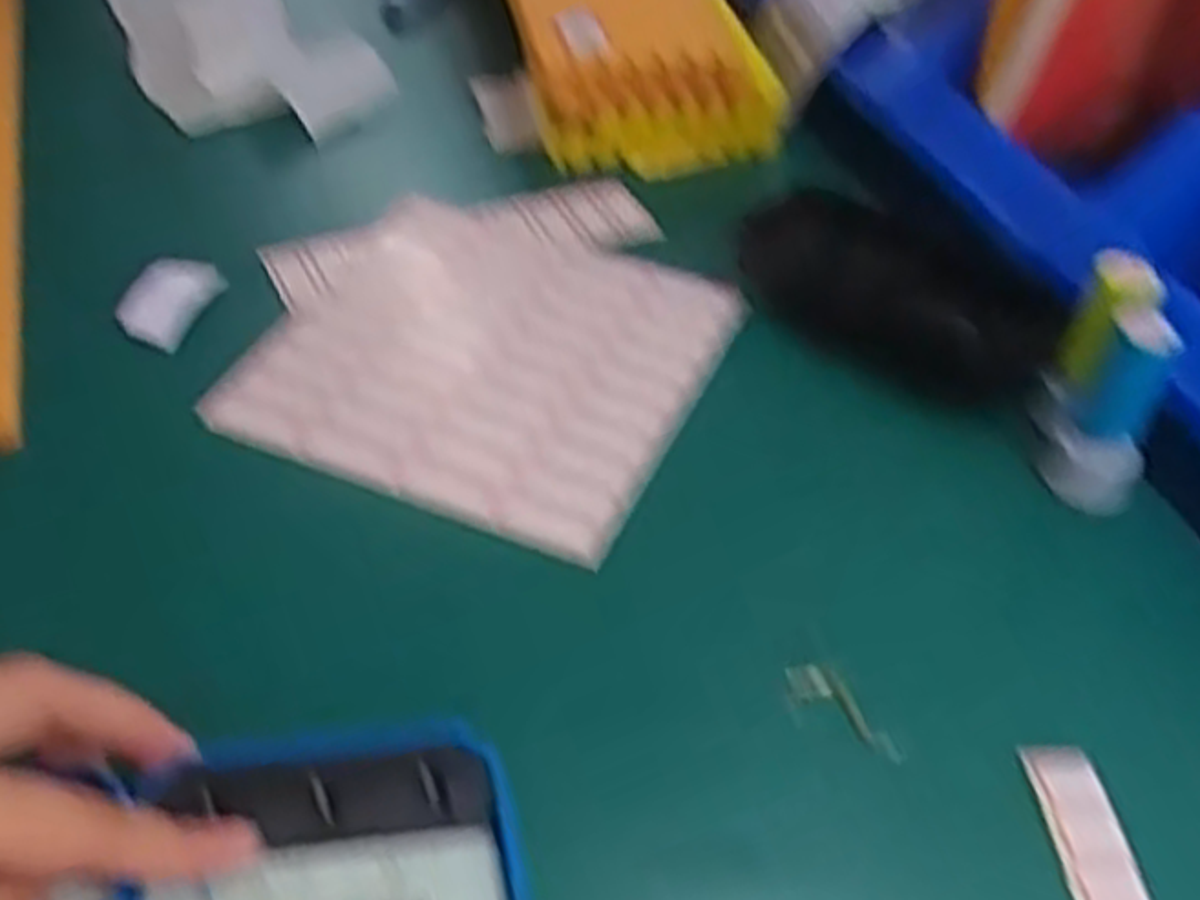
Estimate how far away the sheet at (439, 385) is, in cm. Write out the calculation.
Edges: (279, 282), (681, 428)
Physical size ≈ 14.4 cm
Size in the image = √((681 - 279)² + (428 - 282)²) = 428 px
Focal length ≈ 1360 px
Distance from the camera = focal length · physical size / size in the image = 1360 · 14.4 / 428 = 45.8 cm
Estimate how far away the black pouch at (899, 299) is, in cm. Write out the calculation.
Edges: (744, 217), (1047, 368)
Physical size ≈ 11.3 cm
Size in the image = √((1047 - 744)² + (368 - 217)²) = 339 px
Distance from the camera = focal length · physical size / size in the image = 1360 · 11.3 / 339 = 45.3 cm
